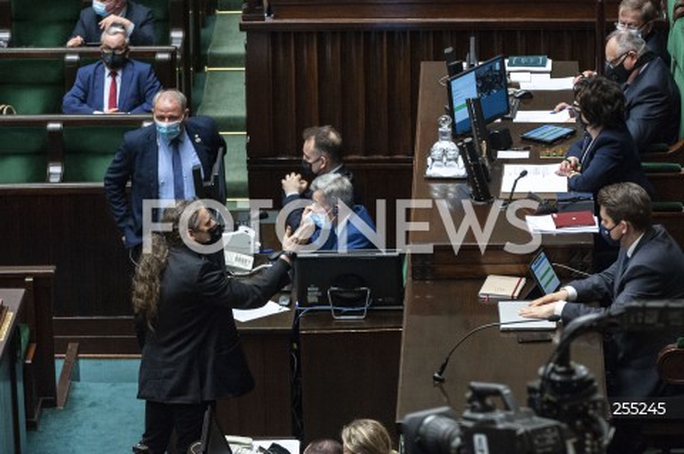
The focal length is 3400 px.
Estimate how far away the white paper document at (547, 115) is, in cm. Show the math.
Edges: (512, 119), (572, 117)
Real size ≈ 27.0 cm
Size in pixels = √((572 − 512)² + (119 − 117)²) = 60 px
Distance = focal length × real size / size in pixels = 3400 × 27.0 / 60 = 1530.0 cm
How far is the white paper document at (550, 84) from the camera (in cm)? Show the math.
Edges: (519, 85), (574, 83)
Real size ≈ 26.3 cm
Size in pixels = √((574 − 519)² + (85 − 83)²) = 55 px
Distance = focal length × real size / size in pixels = 3400 × 26.3 / 55 = 1625.8 cm
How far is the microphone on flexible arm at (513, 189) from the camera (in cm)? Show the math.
Edges: (525, 169), (503, 208)
Real size ≈ 16.9 cm
Size in pixels = √((525 − 503)² + (208 − 169)²) = 45 px
Distance = focal length × real size / size in pixels = 3400 × 16.9 / 45 = 1276.9 cm
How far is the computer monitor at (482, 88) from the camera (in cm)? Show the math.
Edges: (503, 57), (455, 136)
Real size ≈ 41.2 cm
Size in pixels = √((503 − 455)² + (136 − 57)²) = 92 px
Distance = focal length × real size / size in pixels = 3400 × 41.2 / 92 = 1522.6 cm
